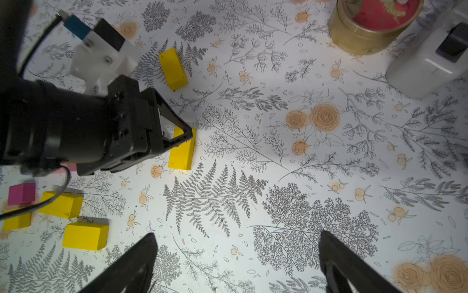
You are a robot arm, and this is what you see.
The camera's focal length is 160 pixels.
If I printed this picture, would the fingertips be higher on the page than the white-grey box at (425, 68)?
no

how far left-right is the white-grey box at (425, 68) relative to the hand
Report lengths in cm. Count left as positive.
-22.1

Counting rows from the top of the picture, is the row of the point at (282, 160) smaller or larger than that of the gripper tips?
smaller

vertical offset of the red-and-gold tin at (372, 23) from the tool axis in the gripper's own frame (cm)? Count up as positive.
12.8

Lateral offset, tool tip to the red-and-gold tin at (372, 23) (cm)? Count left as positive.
-17.4

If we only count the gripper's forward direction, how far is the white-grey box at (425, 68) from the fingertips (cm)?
15.0

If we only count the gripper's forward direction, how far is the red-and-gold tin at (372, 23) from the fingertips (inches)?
7.7

